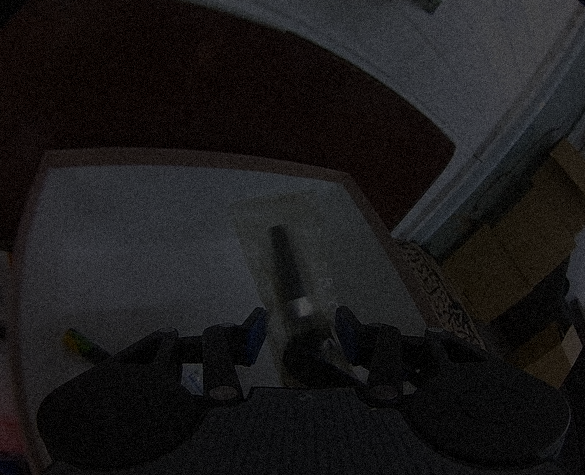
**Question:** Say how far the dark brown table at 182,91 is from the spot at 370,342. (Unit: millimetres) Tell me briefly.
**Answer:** It's about 198 millimetres.

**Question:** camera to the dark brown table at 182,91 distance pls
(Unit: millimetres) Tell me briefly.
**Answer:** That's 161 millimetres.

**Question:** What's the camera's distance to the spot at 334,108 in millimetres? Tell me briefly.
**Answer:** It's roughly 235 millimetres from the lens.

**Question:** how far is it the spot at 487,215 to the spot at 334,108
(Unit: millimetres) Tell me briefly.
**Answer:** My estimate is 1101 millimetres.

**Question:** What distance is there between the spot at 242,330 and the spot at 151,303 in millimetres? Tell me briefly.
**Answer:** Straight line: 171 millimetres.

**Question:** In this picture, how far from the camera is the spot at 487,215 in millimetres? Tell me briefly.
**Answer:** 1005 millimetres or so.

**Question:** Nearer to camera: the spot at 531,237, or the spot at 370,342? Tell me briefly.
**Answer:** Going with the spot at 370,342.

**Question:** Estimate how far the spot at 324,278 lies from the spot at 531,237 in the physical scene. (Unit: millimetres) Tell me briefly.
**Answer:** approx 1123 millimetres

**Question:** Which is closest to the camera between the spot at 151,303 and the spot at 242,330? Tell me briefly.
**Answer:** The closer one is the spot at 242,330.

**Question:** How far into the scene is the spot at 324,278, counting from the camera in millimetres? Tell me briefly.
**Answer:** 153 millimetres.

